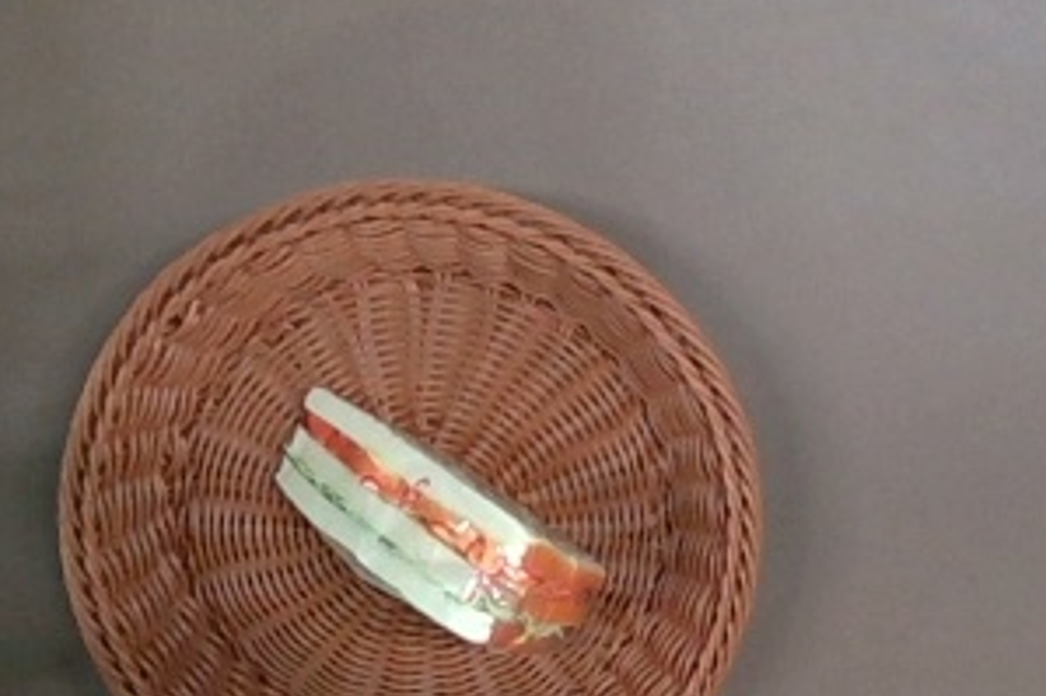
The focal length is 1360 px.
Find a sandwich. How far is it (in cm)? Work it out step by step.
Pixel: (435, 529)
Endpoints: (291, 443), (567, 629)
Size in the image = sqrt((567 - 291)**2 + (629 - 443)**2) = 333 px
Physical size ~ 14.5 cm
Distance from the camera = focal length * physical size / size in the image = 1360 * 14.5 / 333 = 59.2 cm
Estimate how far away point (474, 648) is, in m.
0.63
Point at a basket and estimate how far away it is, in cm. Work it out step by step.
Pixel: (194, 627)
Endpoints: (61, 519), (760, 519)
Size in the image = 760 - 61 = 699 px
Physical size ~ 29.2 cm
Distance from the camera = focal length * physical size / size in the image = 1360 * 29.2 / 699 = 56.8 cm
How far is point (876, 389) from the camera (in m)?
0.63
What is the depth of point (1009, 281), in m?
0.62
